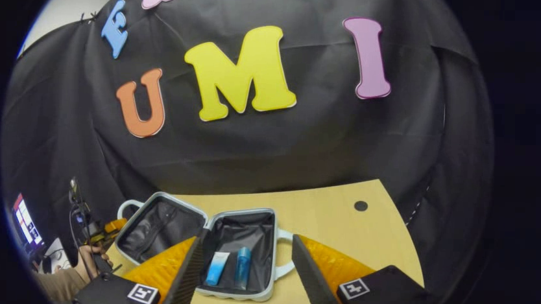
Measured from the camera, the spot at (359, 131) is 0.743 m away.
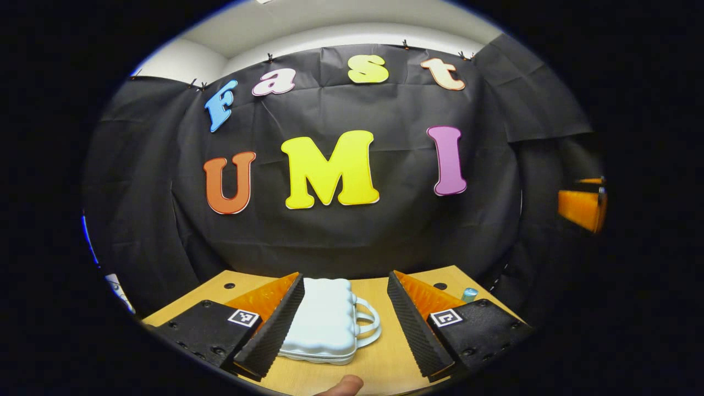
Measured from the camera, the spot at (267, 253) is 0.627 m away.
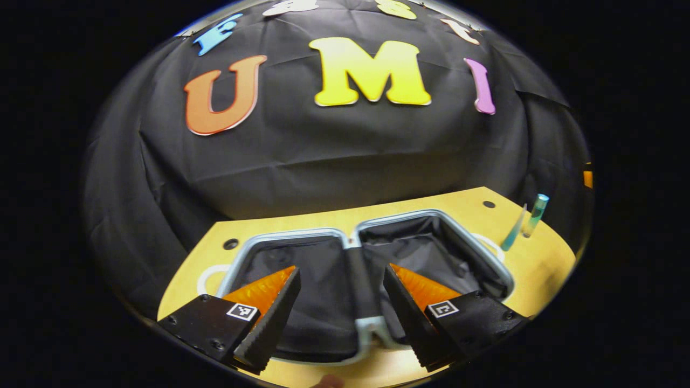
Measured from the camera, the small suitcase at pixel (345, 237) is 0.305 m away.
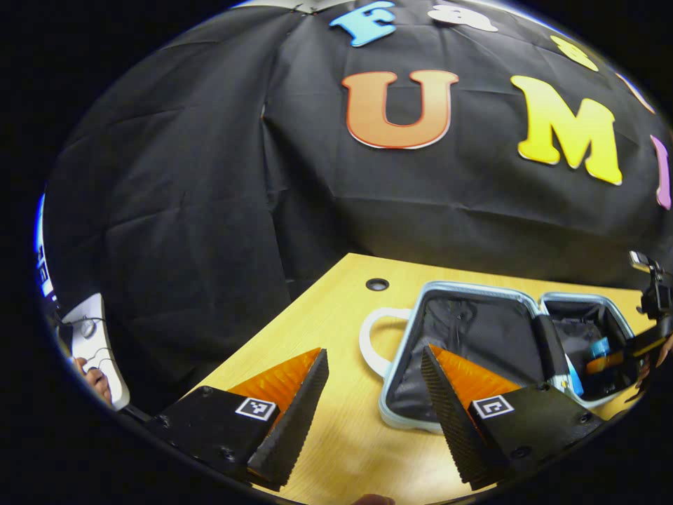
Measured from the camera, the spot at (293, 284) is 0.752 m away.
